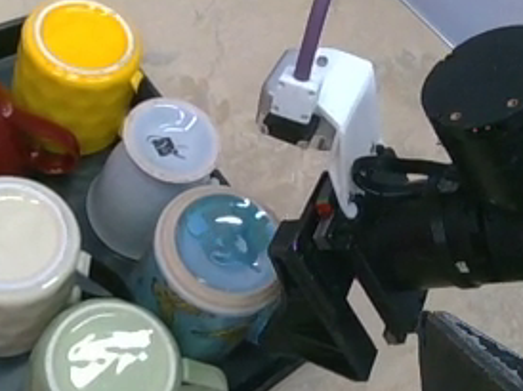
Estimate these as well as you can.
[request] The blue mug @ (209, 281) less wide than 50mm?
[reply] Nope
